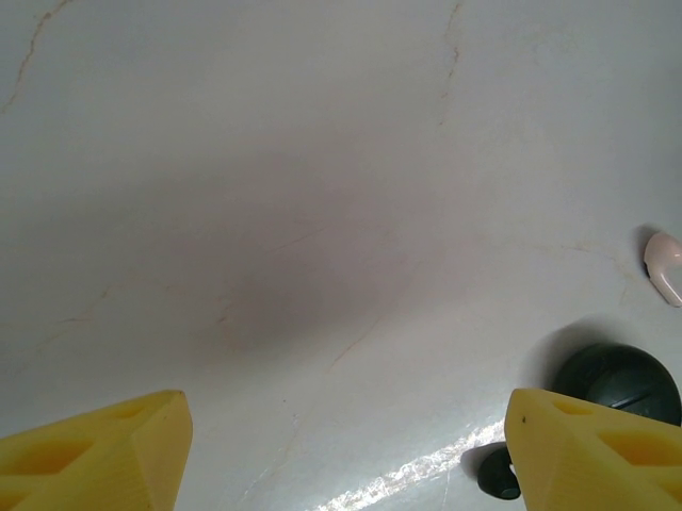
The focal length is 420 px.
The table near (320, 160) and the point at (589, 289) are 5.0in apart.
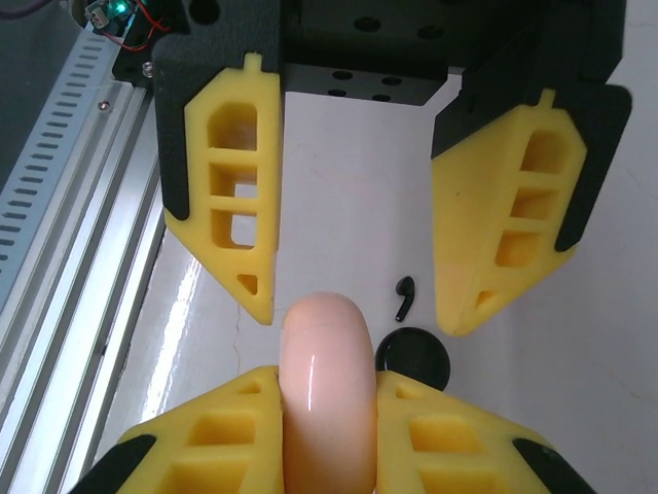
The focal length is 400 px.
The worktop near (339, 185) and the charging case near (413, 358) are 5.8in apart.
